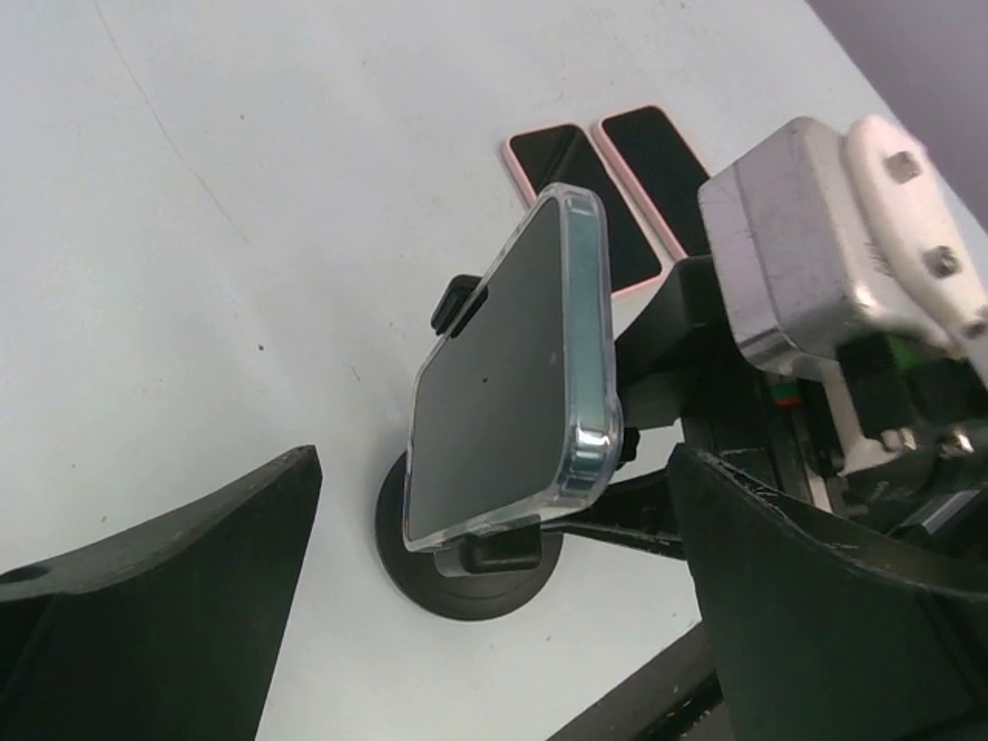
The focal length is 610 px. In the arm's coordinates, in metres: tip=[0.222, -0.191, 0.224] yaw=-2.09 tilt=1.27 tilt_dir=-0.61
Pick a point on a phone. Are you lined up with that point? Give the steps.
Phone: pixel (650, 155)
Spot straight below the gripper: (470, 468)
Gap right in the image: about 0.190 m
Gap up in the image: about 0.308 m
Image right, in the arm's axes = (cos(yaw), sin(yaw)) = (cos(-2.09), sin(-2.09)) = (-0.496, -0.868)
Image up, in the arm's axes = (-sin(yaw), cos(yaw)) = (0.868, -0.496)
Move = gap right * image right + gap up * image up = 0.190 * (-0.496, -0.868) + 0.308 * (0.868, -0.496) = (0.173, -0.318) m
Goal = tip + move = (0.222, -0.191) + (0.173, -0.318) = (0.395, -0.509) m
Distance to move = sqrt(0.173^2 + (-0.318)^2) = 0.362 m
Lined up (within 0.02 m)? 0.362 >= 0.02, so no
